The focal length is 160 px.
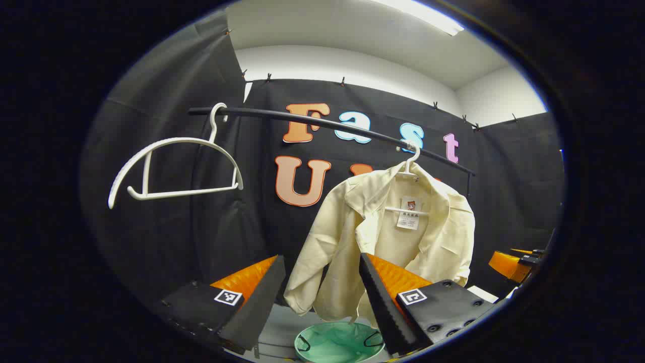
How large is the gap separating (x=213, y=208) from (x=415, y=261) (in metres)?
0.899

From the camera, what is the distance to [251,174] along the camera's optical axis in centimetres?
94.1

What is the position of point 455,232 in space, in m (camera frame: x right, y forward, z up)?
(0.352, 0.297, -0.149)

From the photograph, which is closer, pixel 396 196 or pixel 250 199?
pixel 396 196

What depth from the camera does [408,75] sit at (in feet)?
3.363

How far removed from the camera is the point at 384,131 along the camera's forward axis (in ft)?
3.065

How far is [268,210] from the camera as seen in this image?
3.120ft

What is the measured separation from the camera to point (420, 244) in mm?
320

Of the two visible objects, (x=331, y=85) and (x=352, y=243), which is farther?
(x=331, y=85)

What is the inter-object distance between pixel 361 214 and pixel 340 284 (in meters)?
0.238

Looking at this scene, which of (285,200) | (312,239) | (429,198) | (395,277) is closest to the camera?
(395,277)

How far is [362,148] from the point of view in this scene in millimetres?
932

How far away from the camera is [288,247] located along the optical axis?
942mm

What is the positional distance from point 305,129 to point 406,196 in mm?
777

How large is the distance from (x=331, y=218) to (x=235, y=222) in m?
0.705

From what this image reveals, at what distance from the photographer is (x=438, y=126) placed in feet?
3.050

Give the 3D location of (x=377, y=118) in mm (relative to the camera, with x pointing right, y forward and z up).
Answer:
(367, 949, 478)

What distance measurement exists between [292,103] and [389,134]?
2.275 ft

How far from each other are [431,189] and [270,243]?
3.182ft

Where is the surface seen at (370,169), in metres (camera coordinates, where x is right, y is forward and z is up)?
(0.283, 0.910, 0.087)

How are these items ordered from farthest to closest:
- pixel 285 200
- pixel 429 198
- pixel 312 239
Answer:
pixel 285 200 → pixel 312 239 → pixel 429 198

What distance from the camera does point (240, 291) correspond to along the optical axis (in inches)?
2.75

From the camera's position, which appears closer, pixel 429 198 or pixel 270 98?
pixel 429 198
